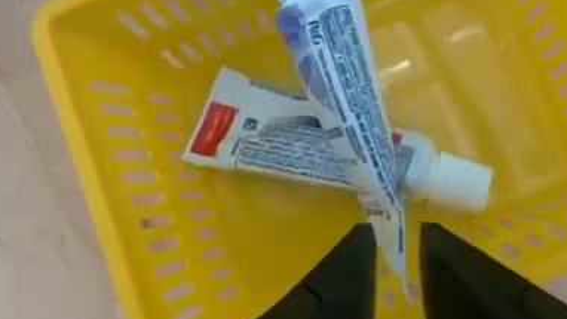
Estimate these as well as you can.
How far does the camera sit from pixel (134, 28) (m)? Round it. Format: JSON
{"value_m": 0.15}
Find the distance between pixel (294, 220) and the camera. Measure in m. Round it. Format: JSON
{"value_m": 0.17}
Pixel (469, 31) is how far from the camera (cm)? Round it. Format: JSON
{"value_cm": 16}
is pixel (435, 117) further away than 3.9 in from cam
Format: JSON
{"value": true}
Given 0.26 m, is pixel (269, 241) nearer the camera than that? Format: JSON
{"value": true}
